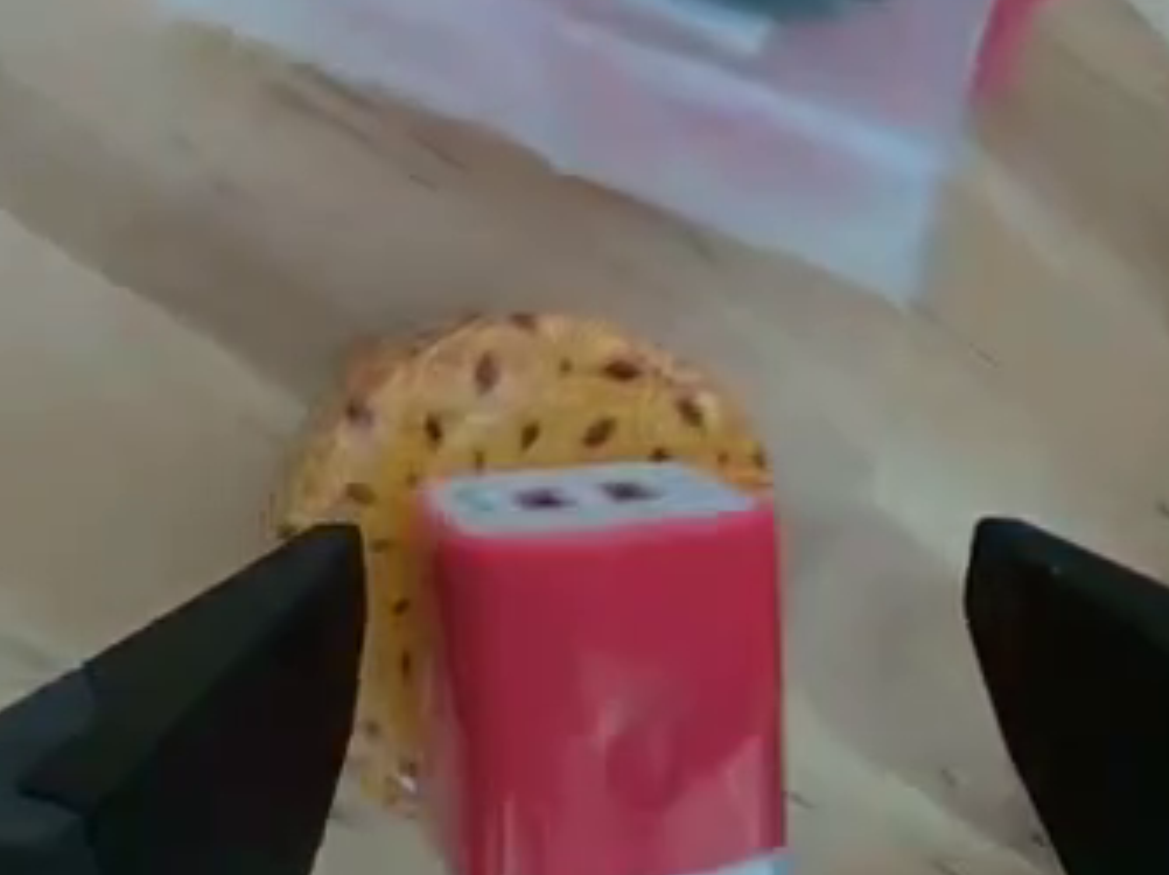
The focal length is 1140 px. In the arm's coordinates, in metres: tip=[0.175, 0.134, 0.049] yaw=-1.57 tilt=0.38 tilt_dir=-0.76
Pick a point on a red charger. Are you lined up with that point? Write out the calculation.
Red charger: pixel (607, 677)
Going straight down, the gripper lands at: (668, 554)
Offset right in the image ≈ -0.009 m
Offset up in the image ≈ -0.007 m
Image right, in the arm's axes = (cos(yaw), sin(yaw)) = (cos(-1.57), sin(-1.57)) = (0.001, -1.000)
Image up, in the arm's axes = (-sin(yaw), cos(yaw)) = (1.000, 0.001)
Move = offset right · image right + offset up · image up = -0.009 · (0.001, -1.000) + (-0.007) · (1.000, 0.001) = (-0.007, 0.009) m
New position = tip + move = (0.175, 0.134) + (-0.007, 0.009) = (0.168, 0.143) m
Distance to move = √((-0.007)² + 0.009²) = 0.011 m
Lined up (within 0.02 m)? 0.011 < 0.02, so yes
